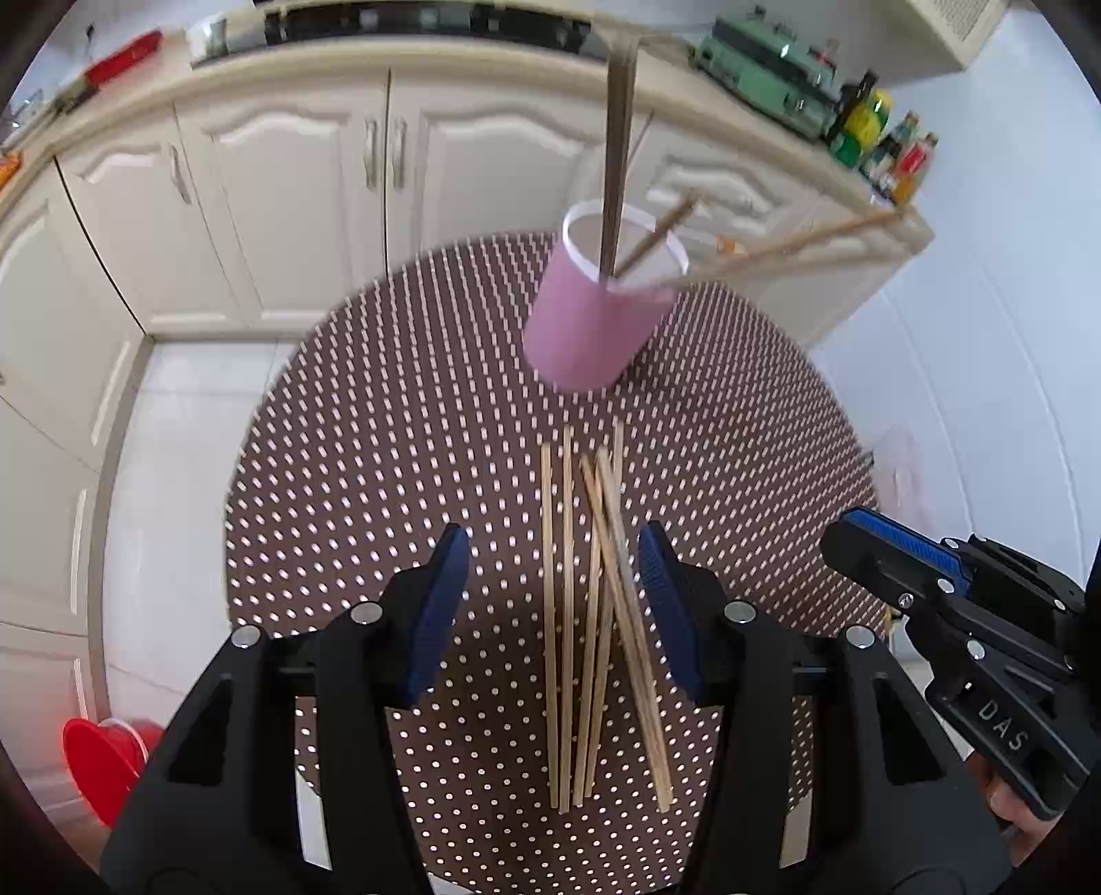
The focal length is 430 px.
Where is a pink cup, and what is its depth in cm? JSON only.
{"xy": [586, 328], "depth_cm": 24.4}
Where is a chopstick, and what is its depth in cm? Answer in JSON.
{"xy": [544, 449], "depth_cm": 27.5}
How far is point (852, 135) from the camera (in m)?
0.61
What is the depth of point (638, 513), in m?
0.28
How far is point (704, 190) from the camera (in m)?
0.66
